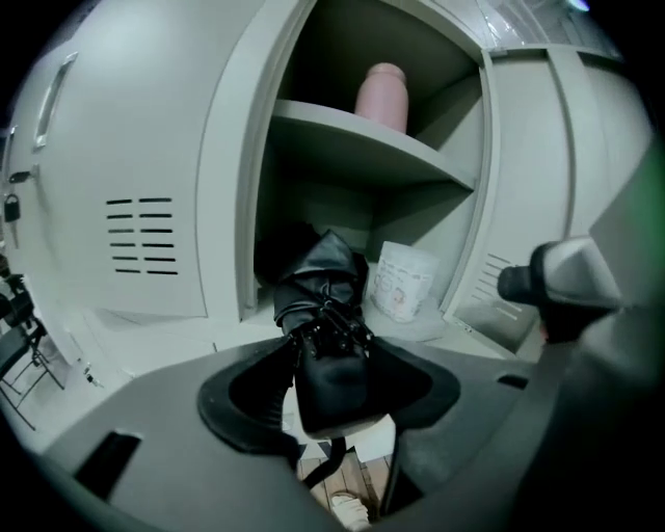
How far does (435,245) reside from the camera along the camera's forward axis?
0.862ft

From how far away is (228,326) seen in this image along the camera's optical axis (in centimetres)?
12.0

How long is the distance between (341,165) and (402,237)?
22.1 cm

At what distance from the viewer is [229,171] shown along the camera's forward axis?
0.267 ft

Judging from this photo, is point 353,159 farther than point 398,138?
Yes

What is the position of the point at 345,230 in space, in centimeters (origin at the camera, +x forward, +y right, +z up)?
(52.8, 4.5, 11.7)

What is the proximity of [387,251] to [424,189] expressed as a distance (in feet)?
0.763

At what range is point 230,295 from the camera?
4.36 inches

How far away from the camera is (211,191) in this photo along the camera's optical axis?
82 mm

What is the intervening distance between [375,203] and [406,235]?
217mm

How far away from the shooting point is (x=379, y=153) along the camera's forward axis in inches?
7.05

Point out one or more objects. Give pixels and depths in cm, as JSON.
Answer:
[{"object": "locker", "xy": [353, 141], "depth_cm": 15.9}]

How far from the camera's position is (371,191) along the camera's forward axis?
1.601 feet

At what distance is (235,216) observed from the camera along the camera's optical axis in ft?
0.309

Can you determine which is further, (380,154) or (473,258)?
(380,154)

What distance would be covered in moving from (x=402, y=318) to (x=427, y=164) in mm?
195

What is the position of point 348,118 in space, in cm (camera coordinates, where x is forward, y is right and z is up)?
(12.5, 1.7, 14.8)

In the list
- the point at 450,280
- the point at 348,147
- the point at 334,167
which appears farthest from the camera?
the point at 334,167
